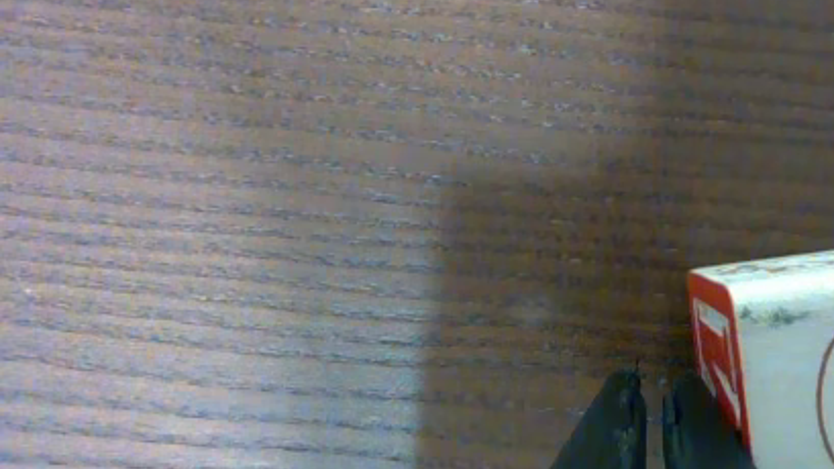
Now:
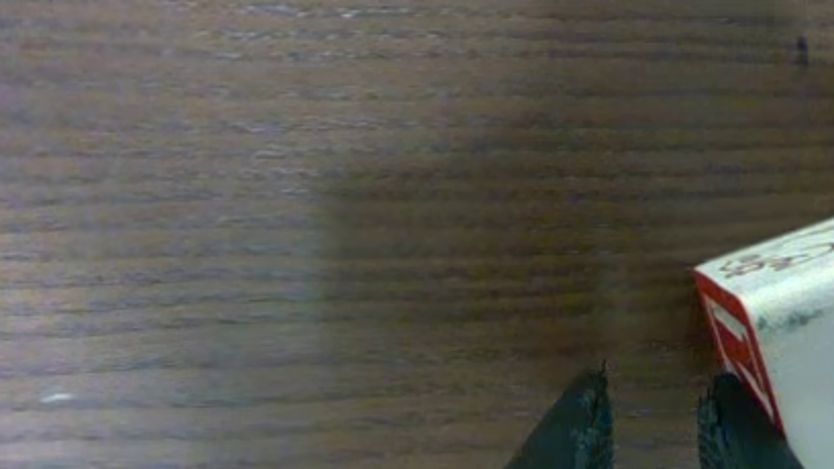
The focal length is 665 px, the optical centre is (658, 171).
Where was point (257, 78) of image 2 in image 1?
[565, 145]
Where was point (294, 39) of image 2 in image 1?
[600, 112]
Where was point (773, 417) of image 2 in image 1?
on the gripper
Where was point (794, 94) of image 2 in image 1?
out of view
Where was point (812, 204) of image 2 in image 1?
out of view
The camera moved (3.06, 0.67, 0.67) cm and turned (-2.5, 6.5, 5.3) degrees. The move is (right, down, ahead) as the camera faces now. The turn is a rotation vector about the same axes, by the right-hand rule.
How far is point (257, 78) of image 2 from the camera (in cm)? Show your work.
Match in image 1: (565, 145)
Lens distortion: small
Corrected for the turn = (565, 145) rotated by (2.5, -6.5, -5.3) degrees = (483, 127)
Parallax in x = 483 - 257 = 226 px
Pixels from centre = 483 - 658 = -175 px
Depth = (focal length * move right - pixels from centre * move ahead) / parallax = (665 * 3.06 - (-175) * 0.67) / 226 = (2034.9 - (-117.25)) / 226 = 2152.15 / 226 = 9.5 cm
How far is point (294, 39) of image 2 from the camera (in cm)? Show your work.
Match in image 1: (600, 112)
Lens distortion: small
Corrected for the turn = (600, 112) rotated by (2.5, -6.5, -5.3) degrees = (516, 91)
Parallax in x = 516 - 294 = 222 px
Pixels from centre = 516 - 658 = -142 px
Depth = (focal length * move right - pixels from centre * move ahead) / parallax = (665 * 3.06 - (-142) * 0.67) / 222 = (2034.9 - (-95.14)) / 222 = 2130.04 / 222 = 9.6 cm
